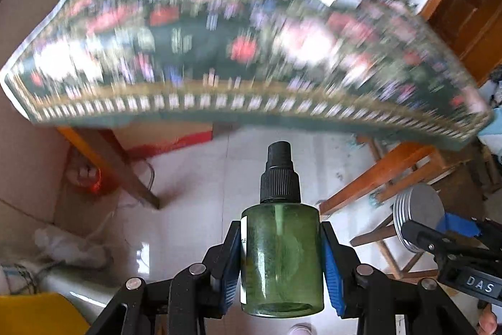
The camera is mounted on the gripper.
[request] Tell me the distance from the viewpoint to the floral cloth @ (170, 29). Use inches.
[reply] 5.4 inches.
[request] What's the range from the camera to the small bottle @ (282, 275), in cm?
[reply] 8.6 centimetres.
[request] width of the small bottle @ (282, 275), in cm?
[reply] 3.8 centimetres.
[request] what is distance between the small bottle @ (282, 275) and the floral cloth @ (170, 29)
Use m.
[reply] 0.194 metres.
